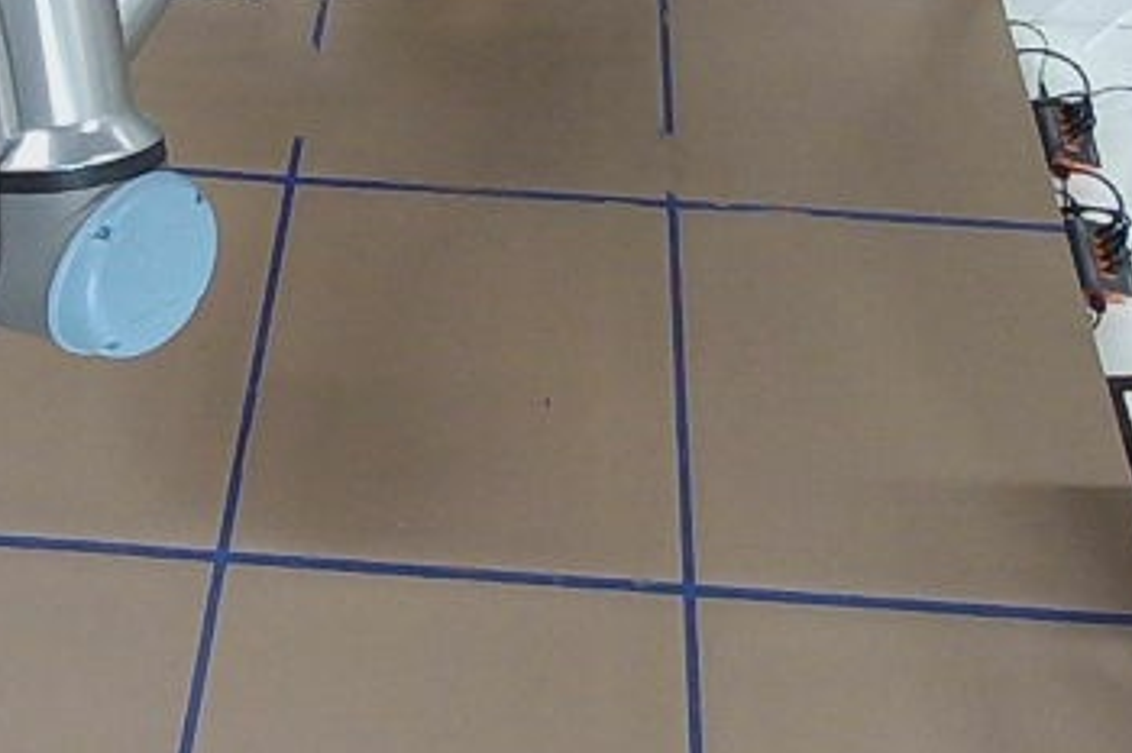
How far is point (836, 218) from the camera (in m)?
1.23
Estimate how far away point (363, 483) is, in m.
1.06
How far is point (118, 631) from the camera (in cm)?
98.6
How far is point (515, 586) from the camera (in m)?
1.01
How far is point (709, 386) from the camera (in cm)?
111.6
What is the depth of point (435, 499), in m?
1.05
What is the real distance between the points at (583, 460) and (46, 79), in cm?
60.4
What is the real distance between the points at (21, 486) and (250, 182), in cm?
37.9
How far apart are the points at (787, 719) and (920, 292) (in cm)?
44.3
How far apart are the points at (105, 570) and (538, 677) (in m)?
0.38
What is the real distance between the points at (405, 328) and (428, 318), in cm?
2.4
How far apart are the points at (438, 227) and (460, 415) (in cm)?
21.3
